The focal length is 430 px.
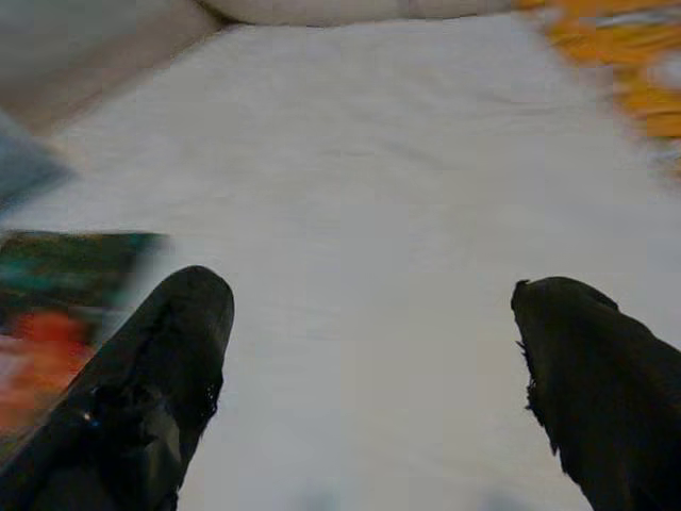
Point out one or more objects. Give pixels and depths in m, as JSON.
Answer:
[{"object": "book", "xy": [53, 299], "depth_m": 0.318}]

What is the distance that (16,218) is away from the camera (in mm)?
442

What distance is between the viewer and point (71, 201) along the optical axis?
1.509 feet

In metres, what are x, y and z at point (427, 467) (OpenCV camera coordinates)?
(0.046, 0.112, 0.225)

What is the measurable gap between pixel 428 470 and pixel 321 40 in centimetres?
83.1

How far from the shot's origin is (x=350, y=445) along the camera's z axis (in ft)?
0.777

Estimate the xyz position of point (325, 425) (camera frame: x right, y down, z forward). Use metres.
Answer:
(-0.008, 0.098, 0.247)

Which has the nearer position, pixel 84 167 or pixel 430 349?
pixel 430 349

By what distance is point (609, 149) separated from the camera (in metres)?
0.447

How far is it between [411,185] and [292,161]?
0.469ft

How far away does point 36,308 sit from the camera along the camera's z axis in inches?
12.36

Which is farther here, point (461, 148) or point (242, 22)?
point (242, 22)

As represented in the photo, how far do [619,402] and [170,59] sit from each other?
3.163 feet

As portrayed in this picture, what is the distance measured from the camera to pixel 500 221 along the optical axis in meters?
0.374

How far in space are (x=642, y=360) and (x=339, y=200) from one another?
0.364 m

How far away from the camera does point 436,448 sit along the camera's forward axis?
23.2 cm

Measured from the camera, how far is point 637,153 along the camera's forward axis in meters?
0.436
